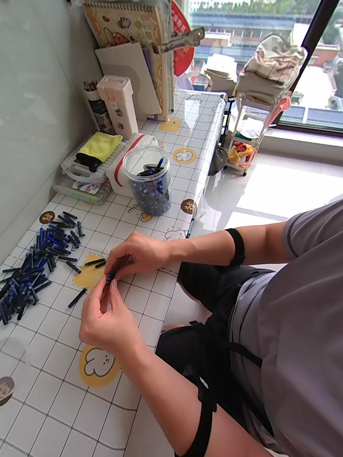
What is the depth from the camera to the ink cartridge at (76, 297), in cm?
38.1
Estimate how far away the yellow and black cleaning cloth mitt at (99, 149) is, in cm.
51.6
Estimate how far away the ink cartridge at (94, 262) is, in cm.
41.6
